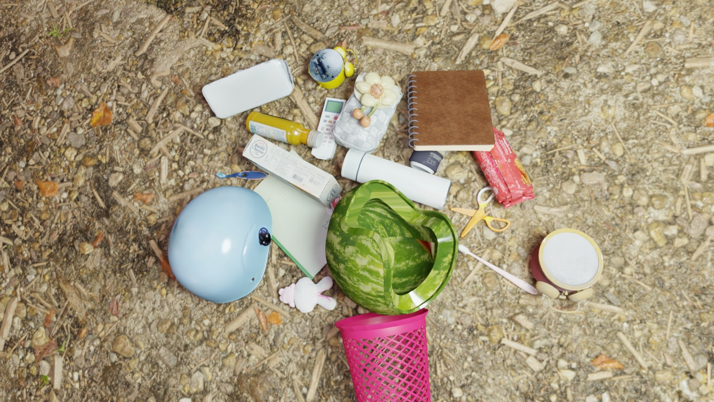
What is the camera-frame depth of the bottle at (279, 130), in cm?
117.5
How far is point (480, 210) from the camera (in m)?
1.067
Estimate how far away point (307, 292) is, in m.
1.090
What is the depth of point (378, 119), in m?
1.057
